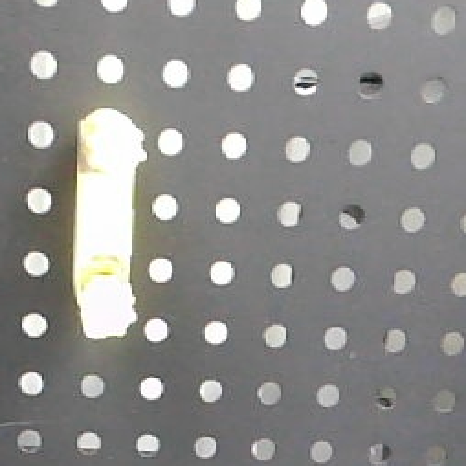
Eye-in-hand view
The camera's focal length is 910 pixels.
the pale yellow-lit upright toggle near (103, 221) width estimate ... 1.3 cm.
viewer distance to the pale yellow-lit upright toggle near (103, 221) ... 21.0 cm.
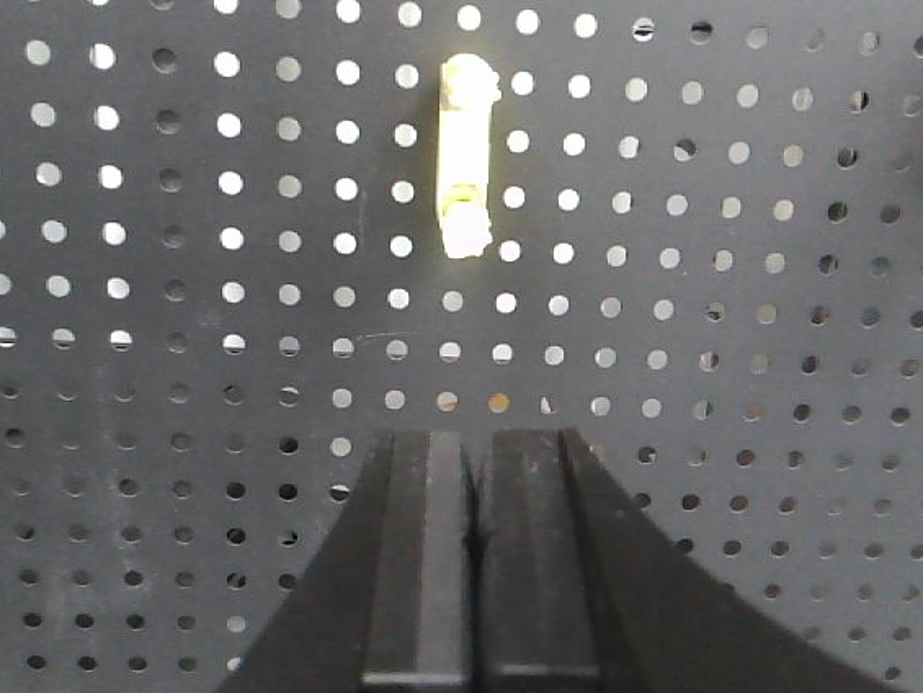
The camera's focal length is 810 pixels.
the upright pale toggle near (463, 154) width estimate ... 1.4 cm.
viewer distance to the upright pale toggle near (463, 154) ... 21.7 cm.
